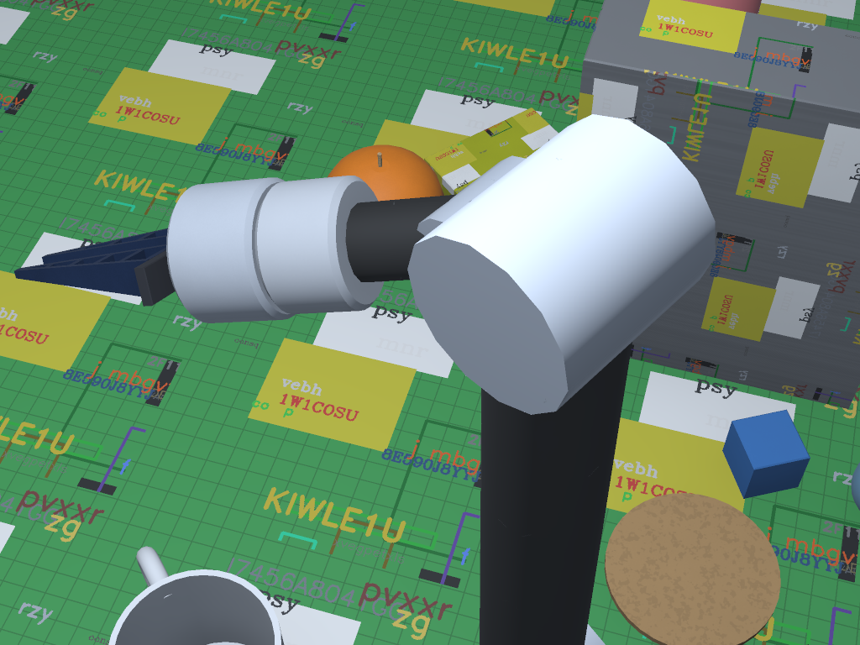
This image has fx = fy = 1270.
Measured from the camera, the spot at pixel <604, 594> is 26.8 inches away.
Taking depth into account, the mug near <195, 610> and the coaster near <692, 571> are 10.4 inches apart.
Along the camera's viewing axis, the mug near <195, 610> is 24.8 inches out.
